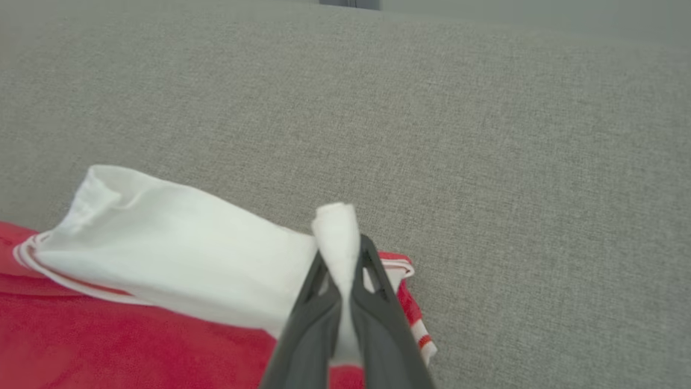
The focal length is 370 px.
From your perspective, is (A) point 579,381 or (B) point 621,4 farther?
(B) point 621,4

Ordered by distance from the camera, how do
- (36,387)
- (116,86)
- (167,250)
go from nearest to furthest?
(167,250) → (36,387) → (116,86)

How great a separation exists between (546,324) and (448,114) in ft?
0.466

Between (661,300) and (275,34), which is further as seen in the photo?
(275,34)

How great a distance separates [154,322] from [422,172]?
18.0cm

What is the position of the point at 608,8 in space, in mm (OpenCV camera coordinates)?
(378, -268, 545)

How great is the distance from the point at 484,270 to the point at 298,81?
0.190 m

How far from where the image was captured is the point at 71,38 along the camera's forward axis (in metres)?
0.359

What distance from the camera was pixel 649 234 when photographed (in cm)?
19.8

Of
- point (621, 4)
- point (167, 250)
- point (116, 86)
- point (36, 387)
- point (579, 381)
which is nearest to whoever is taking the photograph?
point (167, 250)

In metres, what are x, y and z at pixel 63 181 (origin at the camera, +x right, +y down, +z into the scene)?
(-0.206, -0.010, 0.257)

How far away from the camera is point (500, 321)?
0.182 m

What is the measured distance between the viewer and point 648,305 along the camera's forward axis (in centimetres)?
18.0

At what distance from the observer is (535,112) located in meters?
0.249

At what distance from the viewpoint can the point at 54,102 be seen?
12.04 inches

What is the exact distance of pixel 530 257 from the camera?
197mm

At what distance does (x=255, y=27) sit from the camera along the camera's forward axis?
0.334 m

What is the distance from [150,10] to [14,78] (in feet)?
0.474

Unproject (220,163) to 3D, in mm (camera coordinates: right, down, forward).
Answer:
(-85, -21, 249)

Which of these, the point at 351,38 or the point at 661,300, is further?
the point at 351,38

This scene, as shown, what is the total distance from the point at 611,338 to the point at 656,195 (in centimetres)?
9.1

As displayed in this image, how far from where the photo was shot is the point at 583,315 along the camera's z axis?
180mm

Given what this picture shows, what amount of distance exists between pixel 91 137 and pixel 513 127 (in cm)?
30.7
